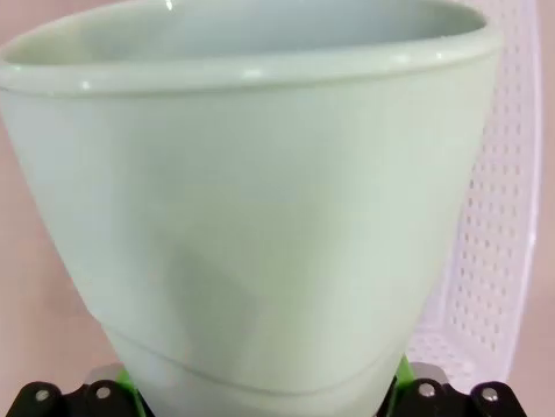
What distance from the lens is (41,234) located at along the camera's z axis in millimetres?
256

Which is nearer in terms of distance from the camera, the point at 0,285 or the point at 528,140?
the point at 528,140

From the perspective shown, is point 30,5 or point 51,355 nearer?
point 30,5

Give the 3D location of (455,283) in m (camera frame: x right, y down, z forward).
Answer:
(0.128, 0.054, 0.283)

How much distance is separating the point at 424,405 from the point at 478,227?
0.198 meters

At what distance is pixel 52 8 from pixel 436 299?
342 mm

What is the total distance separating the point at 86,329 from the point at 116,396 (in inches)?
7.77

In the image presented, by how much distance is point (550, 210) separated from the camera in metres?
0.290

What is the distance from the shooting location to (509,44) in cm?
21.7

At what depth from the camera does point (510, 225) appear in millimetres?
226

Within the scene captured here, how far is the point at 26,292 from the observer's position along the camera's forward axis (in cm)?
25.9

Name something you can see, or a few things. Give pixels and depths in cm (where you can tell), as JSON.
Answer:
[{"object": "basket", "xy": [492, 197], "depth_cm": 24.3}, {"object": "cup", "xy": [249, 197]}]

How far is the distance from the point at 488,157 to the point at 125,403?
246 millimetres

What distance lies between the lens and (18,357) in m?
0.262

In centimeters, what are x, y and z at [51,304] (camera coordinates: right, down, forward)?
(-15.7, 6.8, 26.1)

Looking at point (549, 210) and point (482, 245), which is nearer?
point (482, 245)

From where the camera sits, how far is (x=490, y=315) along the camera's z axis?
0.238 metres

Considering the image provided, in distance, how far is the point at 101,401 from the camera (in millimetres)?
91
